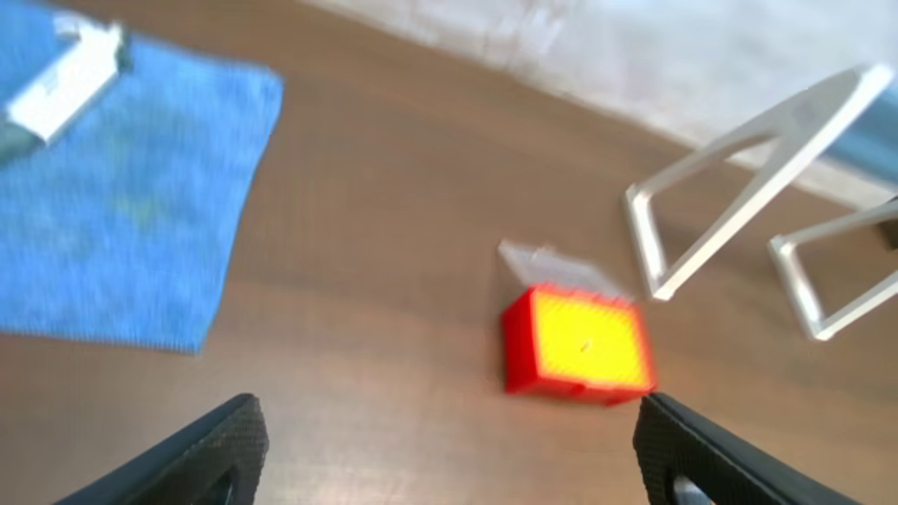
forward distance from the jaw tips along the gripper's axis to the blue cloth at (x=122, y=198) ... 255 mm
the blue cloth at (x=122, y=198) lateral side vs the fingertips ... Left
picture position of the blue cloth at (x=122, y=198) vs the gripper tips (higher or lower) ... Higher
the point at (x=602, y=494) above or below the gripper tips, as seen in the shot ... Below
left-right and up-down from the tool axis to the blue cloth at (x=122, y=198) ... Left 270 mm, down 47 mm
